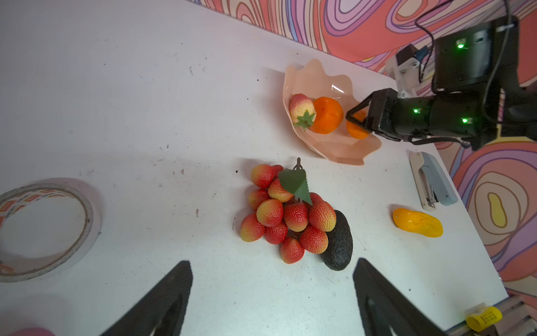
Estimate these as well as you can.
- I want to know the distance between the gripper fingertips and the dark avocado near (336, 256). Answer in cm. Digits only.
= 23.7
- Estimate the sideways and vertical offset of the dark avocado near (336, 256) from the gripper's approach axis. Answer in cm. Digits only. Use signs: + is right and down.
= 10.6, 16.0
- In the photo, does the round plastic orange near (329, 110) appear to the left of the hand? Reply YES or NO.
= NO.
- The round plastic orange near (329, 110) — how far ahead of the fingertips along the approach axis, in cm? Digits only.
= 32.6
